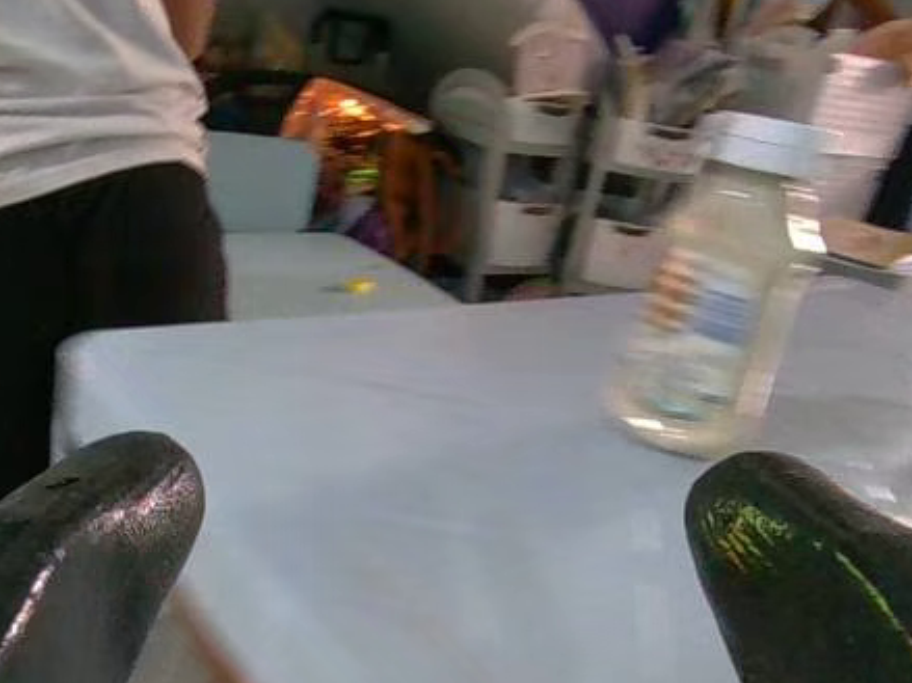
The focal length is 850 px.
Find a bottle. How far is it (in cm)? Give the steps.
Location: (690, 389)
Opposite edges: (668, 448), (788, 123)
Size in pixels = sqrt((788 - 668)^2 + (448 - 123)^2) = 346 px
Real size: about 13.2 cm
Distance from the camera = focal length * real size / size in pixels = 850 * 13.2 / 346 = 32.4 cm
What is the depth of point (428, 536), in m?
0.279
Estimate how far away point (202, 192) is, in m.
0.797
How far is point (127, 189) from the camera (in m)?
0.735
